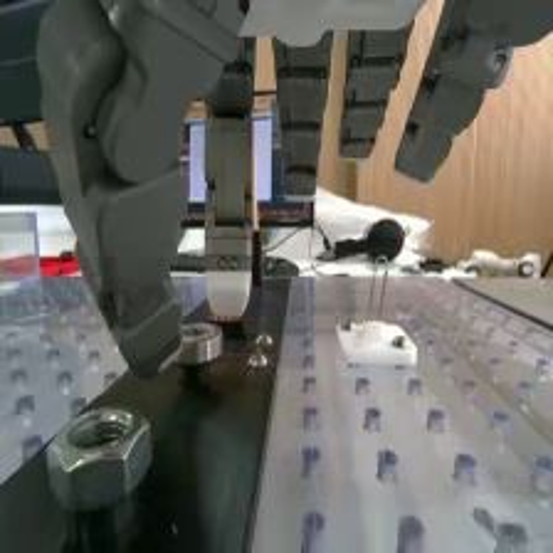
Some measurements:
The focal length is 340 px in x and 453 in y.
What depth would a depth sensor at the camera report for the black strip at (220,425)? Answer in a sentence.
In camera coordinates, the black strip at (220,425) has a depth of 113 mm.
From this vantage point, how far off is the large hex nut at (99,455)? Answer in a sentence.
Seen from the camera, the large hex nut at (99,455) lies at a depth of 68 mm.
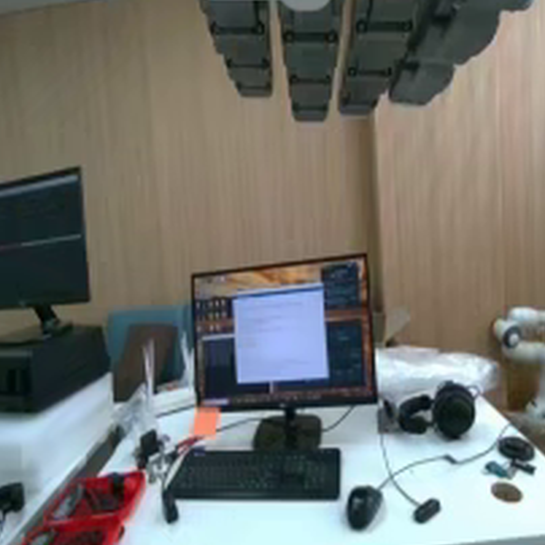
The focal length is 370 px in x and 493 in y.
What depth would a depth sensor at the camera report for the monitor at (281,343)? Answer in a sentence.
In camera coordinates, the monitor at (281,343) has a depth of 1078 mm.
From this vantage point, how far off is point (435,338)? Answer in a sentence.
Seen from the camera, point (435,338) lies at a depth of 2494 mm.
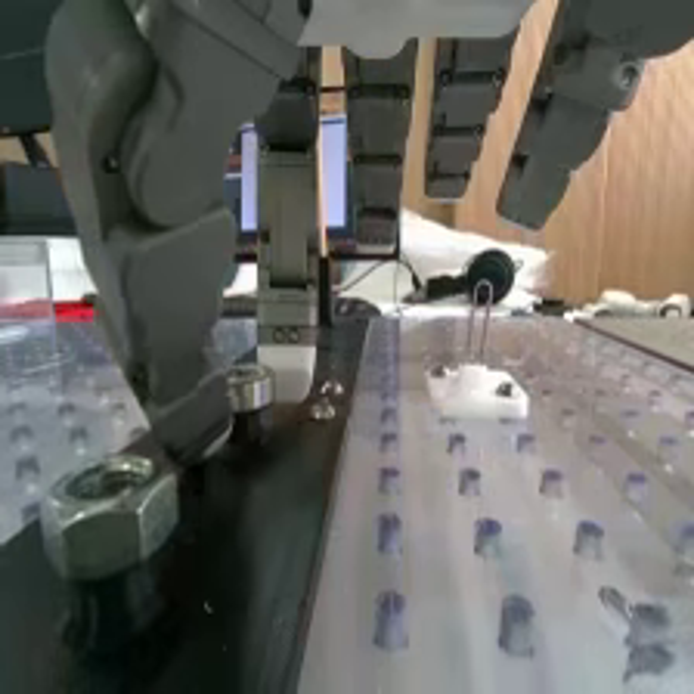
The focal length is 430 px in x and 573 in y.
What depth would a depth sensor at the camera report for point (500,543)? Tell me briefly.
In camera coordinates, point (500,543) has a depth of 101 mm.
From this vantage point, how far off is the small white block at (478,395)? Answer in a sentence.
Seen from the camera, the small white block at (478,395) lies at a depth of 176 mm.
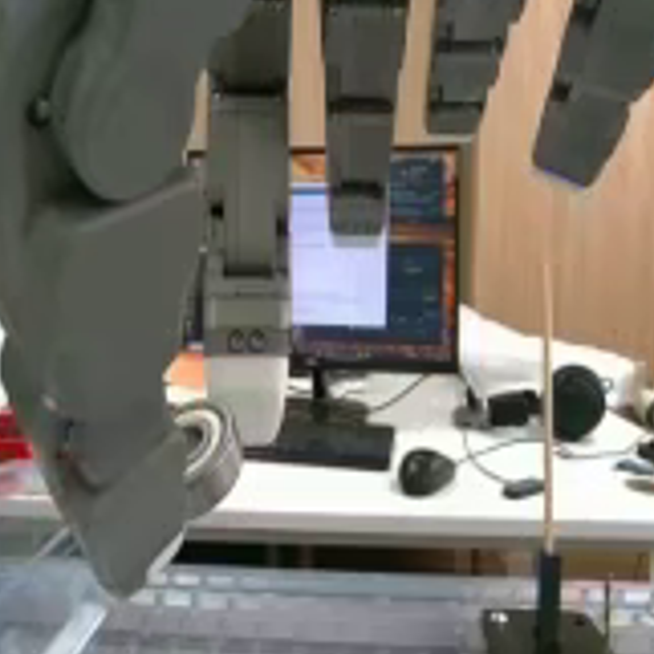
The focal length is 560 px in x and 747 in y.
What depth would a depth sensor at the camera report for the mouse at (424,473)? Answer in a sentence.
In camera coordinates, the mouse at (424,473) has a depth of 731 mm.
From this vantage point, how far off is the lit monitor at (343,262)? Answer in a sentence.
Seen from the camera, the lit monitor at (343,262) lies at a depth of 1042 mm.
